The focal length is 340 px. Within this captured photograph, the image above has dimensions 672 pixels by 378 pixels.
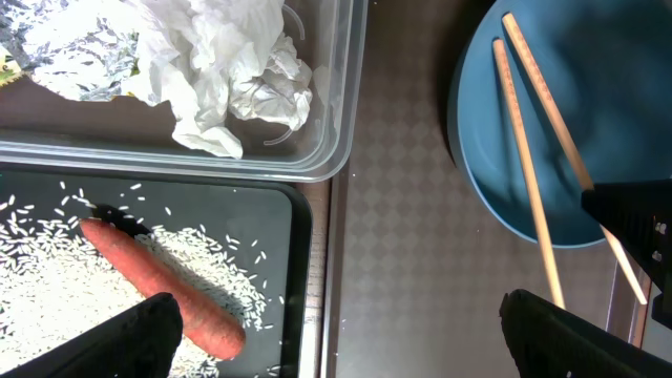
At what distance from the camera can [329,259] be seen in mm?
264

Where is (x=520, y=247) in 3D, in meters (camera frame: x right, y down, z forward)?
(0.161, 0.051, 0.300)

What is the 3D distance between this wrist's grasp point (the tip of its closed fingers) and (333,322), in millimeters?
190

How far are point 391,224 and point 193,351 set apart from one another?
0.578 ft

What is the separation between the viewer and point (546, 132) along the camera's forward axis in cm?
29.1

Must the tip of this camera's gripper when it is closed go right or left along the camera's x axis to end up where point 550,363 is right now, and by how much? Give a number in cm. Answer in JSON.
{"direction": "right", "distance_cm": 4.7}

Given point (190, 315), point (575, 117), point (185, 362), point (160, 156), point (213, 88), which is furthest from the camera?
point (575, 117)

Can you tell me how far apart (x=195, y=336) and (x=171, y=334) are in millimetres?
150

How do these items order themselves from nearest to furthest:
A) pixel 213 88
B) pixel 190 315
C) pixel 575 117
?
pixel 213 88
pixel 190 315
pixel 575 117

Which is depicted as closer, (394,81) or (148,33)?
(148,33)

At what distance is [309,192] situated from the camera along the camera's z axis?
255mm

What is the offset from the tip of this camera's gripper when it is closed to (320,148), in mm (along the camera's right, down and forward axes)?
(-8, -54, 72)

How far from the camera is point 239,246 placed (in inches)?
9.78

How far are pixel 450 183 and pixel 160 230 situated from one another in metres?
0.22

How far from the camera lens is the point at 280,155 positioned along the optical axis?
9.74 inches

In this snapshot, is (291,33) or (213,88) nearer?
(213,88)

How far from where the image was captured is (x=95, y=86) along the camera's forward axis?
18.4 centimetres

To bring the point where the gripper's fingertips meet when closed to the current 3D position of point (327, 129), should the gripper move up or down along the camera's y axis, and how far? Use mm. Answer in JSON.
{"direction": "up", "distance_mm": 63}

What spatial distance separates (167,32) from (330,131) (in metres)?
0.10

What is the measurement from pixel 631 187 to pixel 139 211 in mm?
331

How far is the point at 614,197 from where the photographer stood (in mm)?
225

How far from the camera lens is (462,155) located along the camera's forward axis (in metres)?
0.23

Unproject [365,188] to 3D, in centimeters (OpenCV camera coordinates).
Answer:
(2.1, -0.1, 26.4)

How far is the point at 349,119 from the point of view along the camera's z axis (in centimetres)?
15.7

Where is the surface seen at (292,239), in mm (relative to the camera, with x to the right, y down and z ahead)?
(-35, 38, 256)

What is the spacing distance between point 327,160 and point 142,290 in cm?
15.7
